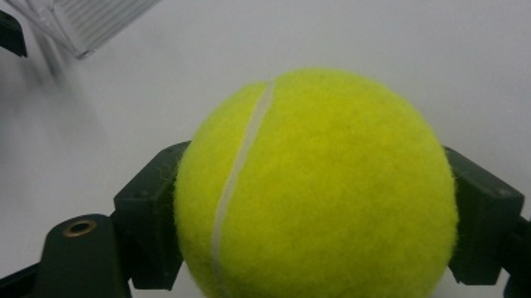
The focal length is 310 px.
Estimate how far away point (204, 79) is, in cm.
19.8
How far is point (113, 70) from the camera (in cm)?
22.6
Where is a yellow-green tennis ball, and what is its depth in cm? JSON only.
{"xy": [316, 204], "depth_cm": 5.8}
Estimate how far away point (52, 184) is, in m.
0.199
